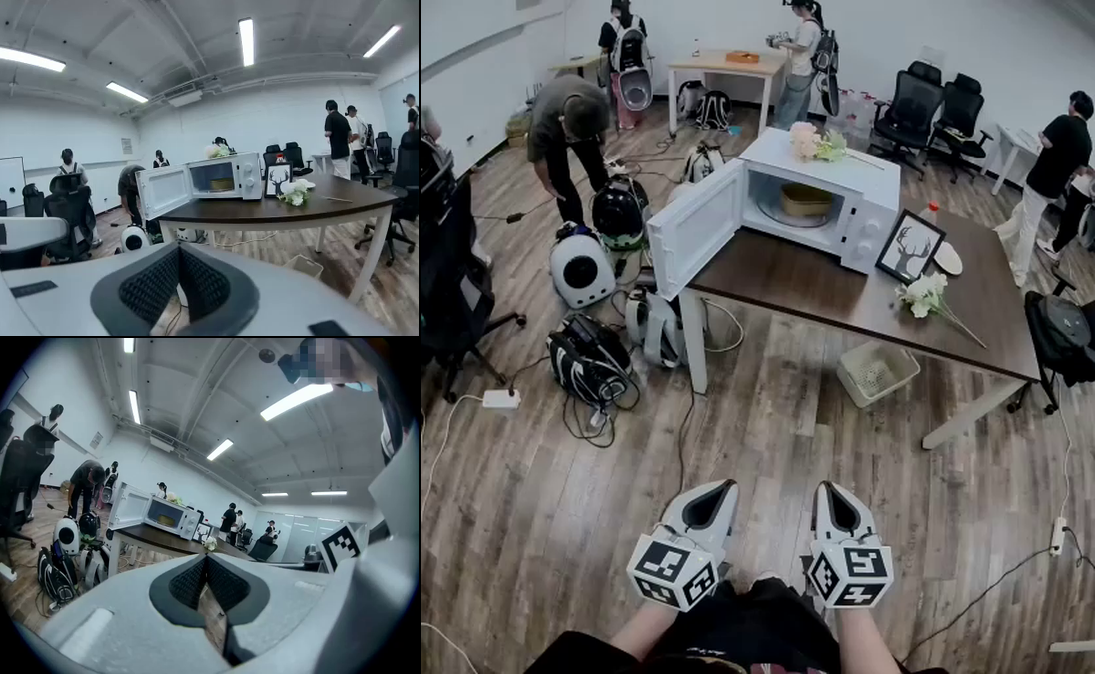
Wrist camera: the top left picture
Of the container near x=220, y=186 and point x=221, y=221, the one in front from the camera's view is point x=221, y=221.
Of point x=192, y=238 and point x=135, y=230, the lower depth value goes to point x=135, y=230.
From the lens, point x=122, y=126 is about 4.10 m away.
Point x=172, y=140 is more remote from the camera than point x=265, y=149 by 0.67 m.
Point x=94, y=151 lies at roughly 3.12 m from the camera.
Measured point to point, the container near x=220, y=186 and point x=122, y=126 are 4.69 m apart.
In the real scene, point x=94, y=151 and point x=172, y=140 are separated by 2.53 m, point to point.
